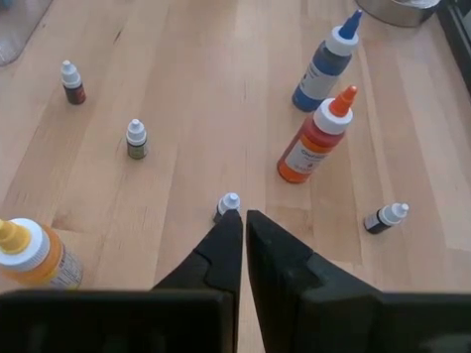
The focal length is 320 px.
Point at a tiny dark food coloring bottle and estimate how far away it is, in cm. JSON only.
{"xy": [392, 213], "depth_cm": 28.5}
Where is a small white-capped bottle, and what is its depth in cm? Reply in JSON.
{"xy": [136, 132], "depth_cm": 28.7}
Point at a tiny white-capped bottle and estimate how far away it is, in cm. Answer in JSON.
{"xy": [229, 198], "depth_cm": 26.4}
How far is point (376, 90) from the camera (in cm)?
41.8
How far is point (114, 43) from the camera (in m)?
0.391
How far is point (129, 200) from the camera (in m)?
0.296
